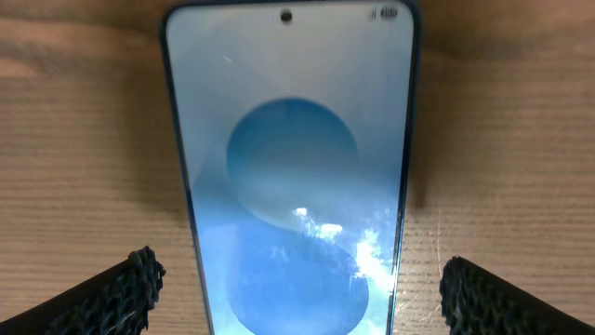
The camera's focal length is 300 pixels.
> Shift the hand to face the phone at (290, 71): how much over and up or down in cm? Roughly is fine.
left 0; up 6
> What's the along-axis gap between the gripper tips and the phone in cm? Roughly is fine. Just the number.
2
